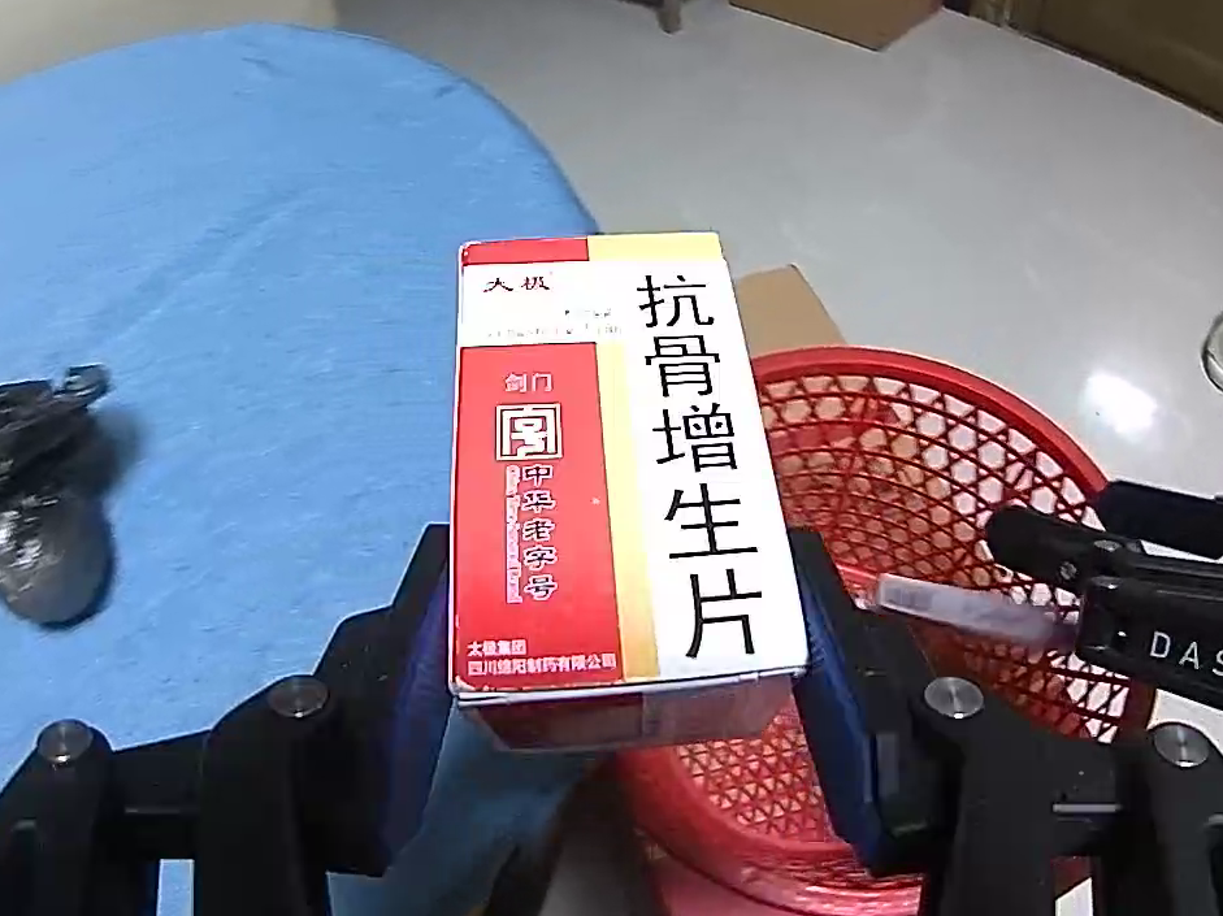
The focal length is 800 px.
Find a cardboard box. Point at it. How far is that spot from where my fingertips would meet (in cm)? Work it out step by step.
Where the fingertips would meet: at (611, 550), depth ≈ 13.1 cm
Cardboard box: at (627, 602), depth ≈ 9.8 cm
Ahead = object depth − fingertip depth = 9.8 − 13.1 = -3.3 cm
Right of the fingertips ≈ 0.2 cm
Down from the fingertips ≈ -0.2 cm
Distance = √(ahead² + right² + down²) = √((-3.3)² + 0.2² + (-0.2)²) = 3.3 cm
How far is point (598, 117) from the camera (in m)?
1.636
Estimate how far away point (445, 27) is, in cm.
203.7
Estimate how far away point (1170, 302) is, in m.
1.188
